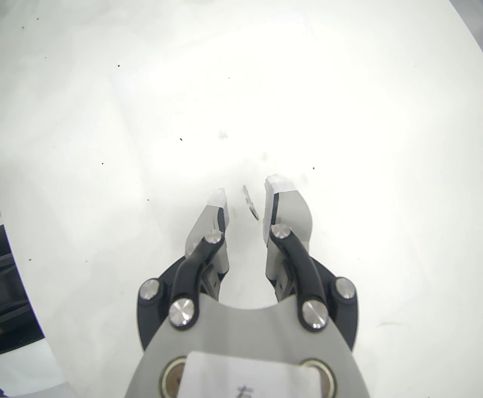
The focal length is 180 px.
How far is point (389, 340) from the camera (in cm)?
14.8
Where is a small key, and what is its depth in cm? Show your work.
Location: (251, 204)
Edge pixels: (242, 186), (257, 220)
Span in the image = sqrt((257 - 242)**2 + (220 - 186)**2) = 37 px
Actual span ~ 3.1 cm
Depth = focal length * actual span / span in the image = 180 * 3.1 / 37 = 15.1 cm
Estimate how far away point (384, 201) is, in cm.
15.9
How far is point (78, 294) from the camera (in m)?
0.141
